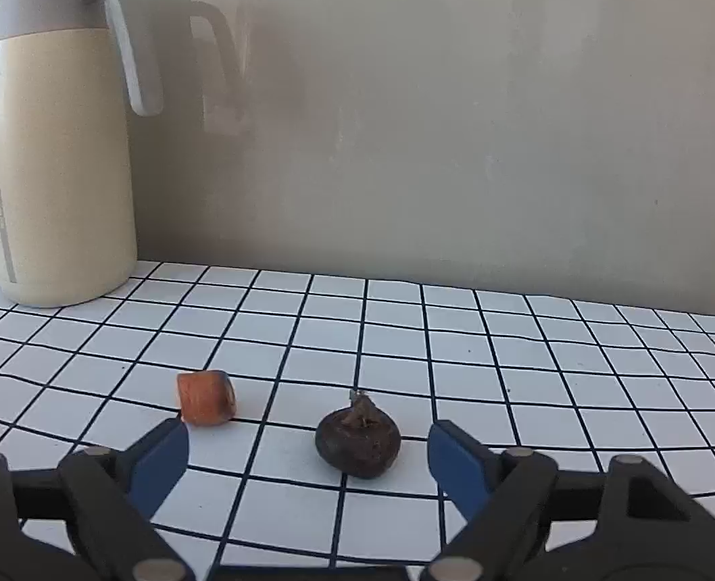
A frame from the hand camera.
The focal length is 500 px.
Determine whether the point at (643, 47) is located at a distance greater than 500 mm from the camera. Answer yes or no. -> no
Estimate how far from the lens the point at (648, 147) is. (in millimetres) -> 400 mm
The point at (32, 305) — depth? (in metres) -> 0.343 m
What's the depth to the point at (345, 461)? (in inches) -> 8.9 in
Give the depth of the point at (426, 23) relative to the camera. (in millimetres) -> 376 mm
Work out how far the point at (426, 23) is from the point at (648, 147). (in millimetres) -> 230 mm
